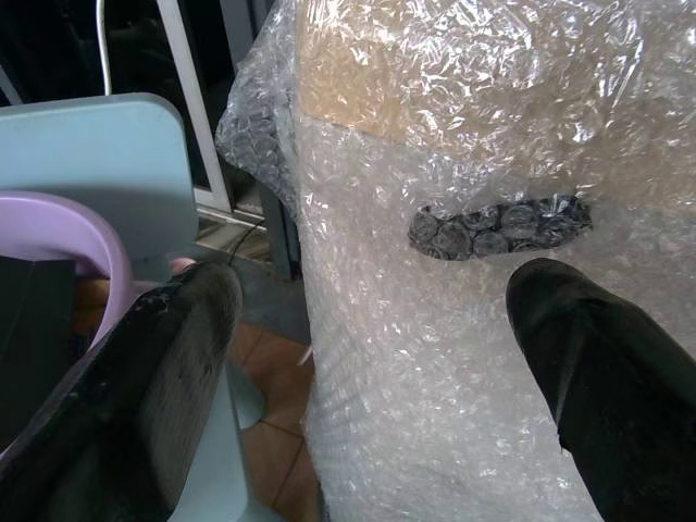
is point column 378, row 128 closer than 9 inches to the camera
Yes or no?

yes

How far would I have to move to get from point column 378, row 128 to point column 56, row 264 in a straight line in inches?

16.2

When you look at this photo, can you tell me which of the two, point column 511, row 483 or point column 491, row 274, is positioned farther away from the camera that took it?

point column 511, row 483

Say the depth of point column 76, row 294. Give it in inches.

16.1

